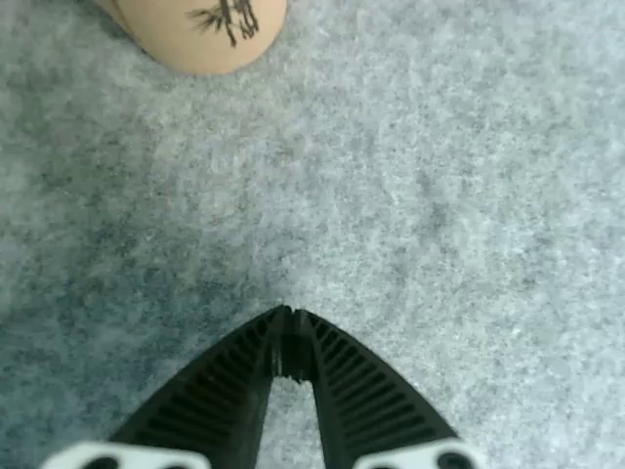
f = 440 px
Pixel <346, 428> — depth? Reply in plain English. Answer: I'd estimate 8.2 cm.
What distance is pixel <446, 114> from the camera at? Reply in plain English. Answer: It's 14.6 cm away.
Pixel <264, 118> is less than 6 cm from camera, true? Answer: No.
Compute the depth of pixel <406, 254> in camera coordinates. Reply in plain English. Answer: Somewhere near 13.8 cm.
Report the depth value at pixel <521, 407>. Reply in plain English. Answer: It's about 13.4 cm away.
Please tell me the depth of pixel <22, 175> as seen from the camera. Reply in plain English. Answer: Looks like 13.2 cm.
distance camera pixel <30, 310>
Reply in plain English. Answer: It's about 12.7 cm away.
